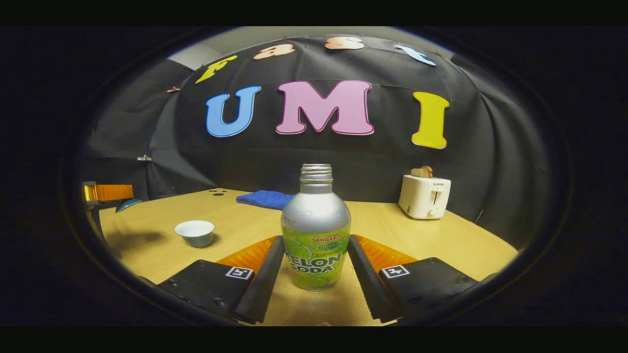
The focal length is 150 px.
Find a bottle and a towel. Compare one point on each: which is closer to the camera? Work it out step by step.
Bottle: at (315, 214), depth ≈ 11.2 cm
Towel: at (273, 200), depth ≈ 55.0 cm
Depths: 11.2 < 55.0
Closer to the camera: bottle
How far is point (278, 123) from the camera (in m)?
0.54
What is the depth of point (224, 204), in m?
0.50
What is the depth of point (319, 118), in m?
0.51
